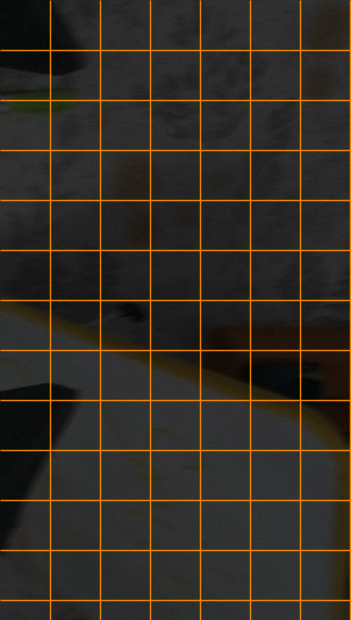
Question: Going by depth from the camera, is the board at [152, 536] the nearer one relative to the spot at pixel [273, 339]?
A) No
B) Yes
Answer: B)

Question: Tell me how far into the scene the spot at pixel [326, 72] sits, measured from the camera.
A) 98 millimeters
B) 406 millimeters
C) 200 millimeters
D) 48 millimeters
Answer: B)

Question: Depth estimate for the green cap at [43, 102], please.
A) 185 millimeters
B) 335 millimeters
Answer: B)

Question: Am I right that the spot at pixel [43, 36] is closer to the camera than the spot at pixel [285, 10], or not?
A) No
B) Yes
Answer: B)

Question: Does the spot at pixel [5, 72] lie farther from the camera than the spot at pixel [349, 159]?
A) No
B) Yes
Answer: A)

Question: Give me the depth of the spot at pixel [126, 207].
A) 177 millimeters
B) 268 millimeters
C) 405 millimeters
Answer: C)

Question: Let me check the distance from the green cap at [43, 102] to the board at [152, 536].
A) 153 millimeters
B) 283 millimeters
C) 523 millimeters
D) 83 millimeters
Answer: B)

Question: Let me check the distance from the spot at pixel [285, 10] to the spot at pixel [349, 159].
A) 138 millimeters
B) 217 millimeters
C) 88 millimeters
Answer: A)

